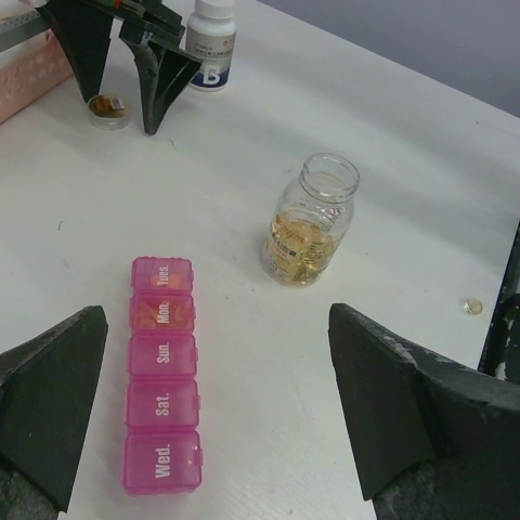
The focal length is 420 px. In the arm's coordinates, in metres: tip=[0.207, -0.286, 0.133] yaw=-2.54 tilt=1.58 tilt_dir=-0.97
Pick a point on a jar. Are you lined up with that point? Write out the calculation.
Jar: at (313, 217)
Where the gripper would land if lowered vertically: (190, 414)
Gap right in the image ~ 0.068 m
Gap up in the image ~ 0.110 m
Image right, in the arm's axes = (cos(yaw), sin(yaw)) = (cos(-2.54), sin(-2.54)) = (-0.824, -0.566)
Image up, in the arm's axes = (-sin(yaw), cos(yaw)) = (0.566, -0.824)
Move = gap right * image right + gap up * image up = 0.068 * (-0.824, -0.566) + 0.110 * (0.566, -0.824) = (0.006, -0.129) m
Goal = tip + move = (0.207, -0.286) + (0.006, -0.129) = (0.213, -0.415) m
Distance to move = sqrt(0.006**2 + (-0.129)**2) = 0.129 m
Lined up (within 0.02 m)? 0.129 >= 0.02, so no
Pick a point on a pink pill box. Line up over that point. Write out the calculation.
Pink pill box: at (164, 463)
Where the gripper would land if lowered vertically: (190, 414)
Gap right in the image ~ -0.012 m
Gap up in the image ~ -0.025 m
Image right, in the arm's axes = (cos(yaw), sin(yaw)) = (cos(-2.54), sin(-2.54)) = (-0.824, -0.566)
Image up, in the arm's axes = (-sin(yaw), cos(yaw)) = (0.566, -0.824)
Move = gap right * image right + gap up * image up = -0.012 * (-0.824, -0.566) + (-0.025) * (0.566, -0.824) = (-0.004, 0.027) m
Goal = tip + move = (0.207, -0.286) + (-0.004, 0.027) = (0.203, -0.259) m
Distance to move = sqrt((-0.004)**2 + 0.027**2) = 0.027 m
Lined up before the move (within 0.02 m)? 0.027 >= 0.02, so no
